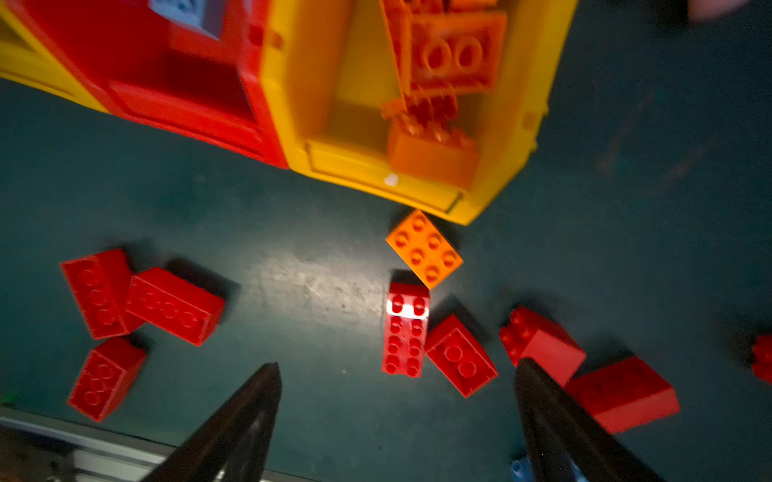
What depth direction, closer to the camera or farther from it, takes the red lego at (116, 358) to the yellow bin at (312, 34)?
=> closer
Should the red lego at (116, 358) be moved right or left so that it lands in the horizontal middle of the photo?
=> right
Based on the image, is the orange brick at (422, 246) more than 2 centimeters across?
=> yep
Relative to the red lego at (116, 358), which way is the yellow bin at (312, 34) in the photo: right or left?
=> right
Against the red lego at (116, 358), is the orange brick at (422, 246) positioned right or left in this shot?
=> right
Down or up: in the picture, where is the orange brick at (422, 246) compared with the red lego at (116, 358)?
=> up
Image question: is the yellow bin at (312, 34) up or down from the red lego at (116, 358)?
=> up
